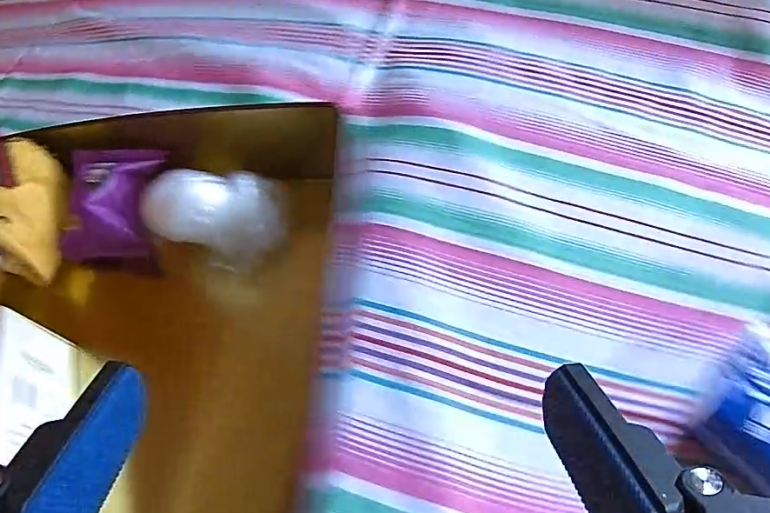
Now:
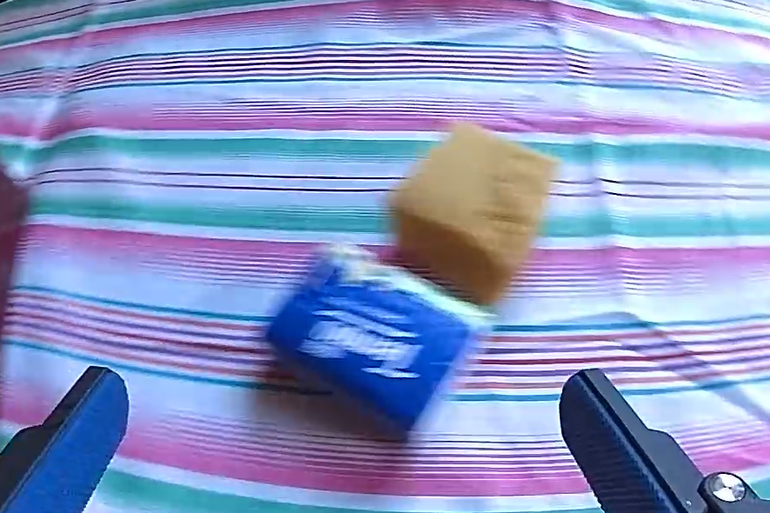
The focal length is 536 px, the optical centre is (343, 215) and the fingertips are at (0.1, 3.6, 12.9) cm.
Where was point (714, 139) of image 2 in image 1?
out of view
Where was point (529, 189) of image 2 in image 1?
out of view
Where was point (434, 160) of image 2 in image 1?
out of view
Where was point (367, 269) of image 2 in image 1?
out of view
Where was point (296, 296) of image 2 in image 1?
[726, 374]
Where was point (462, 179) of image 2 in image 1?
out of view
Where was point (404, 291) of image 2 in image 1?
out of view
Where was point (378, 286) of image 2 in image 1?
out of view
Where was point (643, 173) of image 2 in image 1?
out of view
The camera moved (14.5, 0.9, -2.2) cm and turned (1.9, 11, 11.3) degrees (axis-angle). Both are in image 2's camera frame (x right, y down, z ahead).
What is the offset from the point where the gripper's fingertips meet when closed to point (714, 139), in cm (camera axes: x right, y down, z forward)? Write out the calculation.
Same point in image 1: out of view, so can't triangulate
Depth ≈ 25.0 cm
Right of the camera ≈ 21.2 cm
Down from the camera ≈ -4.3 cm
Offset = (right, down, depth) − fingertips = (21.2, -4.3, 25.0) − (0.1, 3.6, 12.9) = (21.1, -7.9, 12.1) cm
Would closing now pinch that exact spot? no
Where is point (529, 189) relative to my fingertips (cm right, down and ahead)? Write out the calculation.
Same point in image 1: out of view, so can't triangulate
Depth ≈ 21.5 cm
Right of the camera ≈ 7.8 cm
Down from the camera ≈ -1.1 cm
Offset = (right, down, depth) − fingertips = (7.8, -1.1, 21.5) − (0.1, 3.6, 12.9) = (7.7, -4.7, 8.6) cm
Would closing now pinch that exact spot? no
